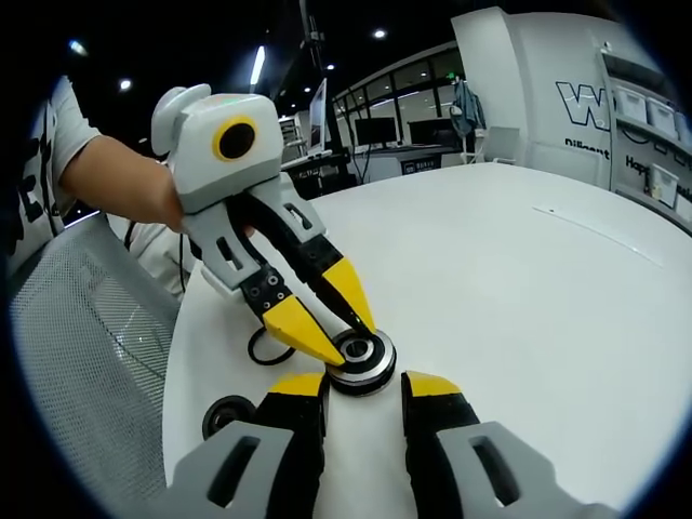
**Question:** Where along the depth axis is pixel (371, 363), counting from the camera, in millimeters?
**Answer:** ~119 millimeters

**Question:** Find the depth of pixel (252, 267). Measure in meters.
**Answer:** ~0.120 meters

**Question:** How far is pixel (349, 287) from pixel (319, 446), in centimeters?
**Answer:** ~9.0 centimeters

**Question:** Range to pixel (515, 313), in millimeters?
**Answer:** ~145 millimeters

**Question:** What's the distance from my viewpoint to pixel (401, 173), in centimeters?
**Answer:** ~195.7 centimeters

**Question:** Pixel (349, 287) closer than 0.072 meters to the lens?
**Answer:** No

